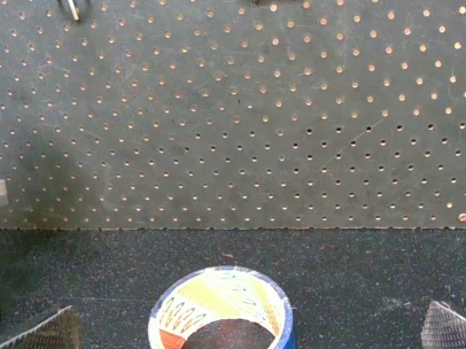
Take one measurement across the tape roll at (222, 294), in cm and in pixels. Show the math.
Real size: about 8.6 cm
Opposite edges: (148, 331), (293, 331)
Size in pixels = 293 - 148 = 145 px
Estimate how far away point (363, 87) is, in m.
0.317
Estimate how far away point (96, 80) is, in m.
0.343
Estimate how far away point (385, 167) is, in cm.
34.5
